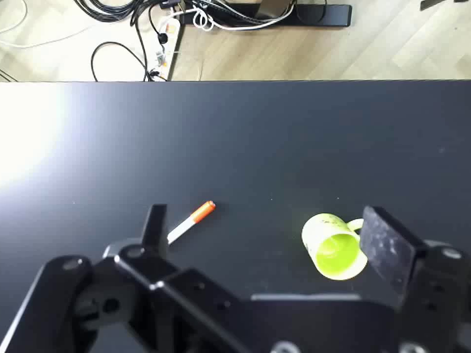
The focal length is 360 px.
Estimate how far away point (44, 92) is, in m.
0.649
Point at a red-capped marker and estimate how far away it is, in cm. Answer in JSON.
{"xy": [190, 224], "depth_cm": 66.5}
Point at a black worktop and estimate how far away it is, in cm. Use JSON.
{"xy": [227, 142], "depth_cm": 64.9}
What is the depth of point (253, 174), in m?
0.659
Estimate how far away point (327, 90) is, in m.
0.619
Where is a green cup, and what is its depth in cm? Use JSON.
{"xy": [335, 248], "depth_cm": 64.3}
